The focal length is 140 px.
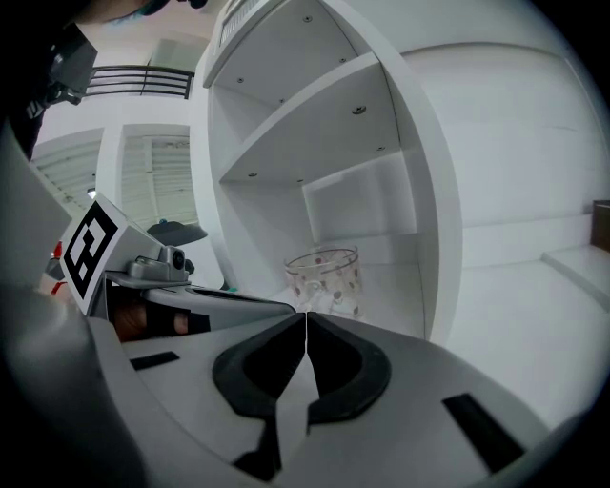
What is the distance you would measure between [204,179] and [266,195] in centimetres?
109.2

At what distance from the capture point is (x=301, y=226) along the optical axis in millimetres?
372

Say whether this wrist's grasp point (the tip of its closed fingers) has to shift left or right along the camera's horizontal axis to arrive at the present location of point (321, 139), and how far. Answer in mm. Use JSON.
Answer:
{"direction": "right", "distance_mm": 27}

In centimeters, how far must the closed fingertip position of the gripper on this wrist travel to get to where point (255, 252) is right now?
18.3

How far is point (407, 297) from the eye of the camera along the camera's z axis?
0.557 ft

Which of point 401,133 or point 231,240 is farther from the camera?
point 231,240

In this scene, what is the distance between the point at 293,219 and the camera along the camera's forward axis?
0.35m

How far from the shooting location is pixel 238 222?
239 mm

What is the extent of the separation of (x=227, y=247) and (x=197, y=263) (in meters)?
0.60

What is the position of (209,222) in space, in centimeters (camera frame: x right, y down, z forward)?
(-80.3, -17.8, 104.8)

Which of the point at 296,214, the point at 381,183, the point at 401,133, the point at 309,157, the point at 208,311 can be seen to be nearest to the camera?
the point at 208,311

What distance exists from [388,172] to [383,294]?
0.25 m

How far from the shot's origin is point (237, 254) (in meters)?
0.23

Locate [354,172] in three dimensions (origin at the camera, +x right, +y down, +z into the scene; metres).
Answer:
(0.115, -0.174, 0.316)

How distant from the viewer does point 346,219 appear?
358 millimetres

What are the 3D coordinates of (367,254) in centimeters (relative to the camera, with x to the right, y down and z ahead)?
(14.4, 2.4, 32.3)

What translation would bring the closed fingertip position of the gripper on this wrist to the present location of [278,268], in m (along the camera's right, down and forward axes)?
(-0.052, -0.001, 0.194)

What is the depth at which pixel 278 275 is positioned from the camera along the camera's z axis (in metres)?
0.30

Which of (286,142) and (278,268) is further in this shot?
(278,268)

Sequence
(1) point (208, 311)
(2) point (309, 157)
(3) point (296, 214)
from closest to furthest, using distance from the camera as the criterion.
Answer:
(1) point (208, 311) < (2) point (309, 157) < (3) point (296, 214)

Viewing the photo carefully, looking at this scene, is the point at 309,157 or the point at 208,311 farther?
the point at 309,157

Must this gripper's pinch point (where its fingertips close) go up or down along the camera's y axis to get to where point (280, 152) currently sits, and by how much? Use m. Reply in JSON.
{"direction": "up", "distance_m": 0.177}

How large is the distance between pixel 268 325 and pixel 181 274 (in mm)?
104

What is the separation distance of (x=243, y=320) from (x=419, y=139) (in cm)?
15.8

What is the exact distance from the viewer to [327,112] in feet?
0.36

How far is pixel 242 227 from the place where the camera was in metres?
0.24

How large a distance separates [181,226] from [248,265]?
65.9 centimetres
